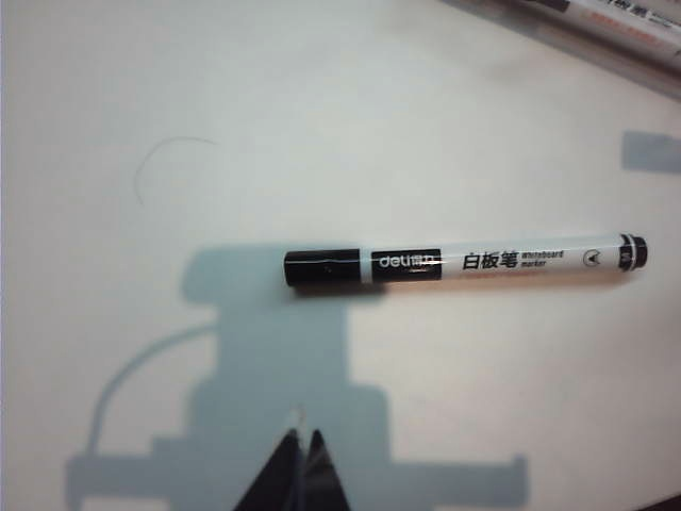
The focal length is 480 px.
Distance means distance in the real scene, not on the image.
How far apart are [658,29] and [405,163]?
0.11 metres

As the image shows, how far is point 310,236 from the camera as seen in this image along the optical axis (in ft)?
0.69

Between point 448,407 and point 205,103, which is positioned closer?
point 448,407

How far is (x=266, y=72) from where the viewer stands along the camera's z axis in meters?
0.22

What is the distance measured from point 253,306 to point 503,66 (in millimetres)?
152

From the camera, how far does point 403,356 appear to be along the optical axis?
0.20 m

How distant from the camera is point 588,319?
0.652 ft

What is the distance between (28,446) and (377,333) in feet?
0.52

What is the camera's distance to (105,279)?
0.21m

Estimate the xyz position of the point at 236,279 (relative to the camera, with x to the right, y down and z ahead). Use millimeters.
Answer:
(-49, 10, 210)

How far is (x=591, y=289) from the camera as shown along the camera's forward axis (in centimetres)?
20.0

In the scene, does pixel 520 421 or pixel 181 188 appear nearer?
pixel 520 421

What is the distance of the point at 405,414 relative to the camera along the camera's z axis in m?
0.20

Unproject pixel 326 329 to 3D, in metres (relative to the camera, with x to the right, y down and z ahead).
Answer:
(-0.010, 0.031, 0.205)

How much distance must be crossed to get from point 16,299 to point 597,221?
254 millimetres

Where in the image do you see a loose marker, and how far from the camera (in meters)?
(465, 263), 0.191 meters

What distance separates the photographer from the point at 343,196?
211mm

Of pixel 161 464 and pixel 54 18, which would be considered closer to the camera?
pixel 161 464
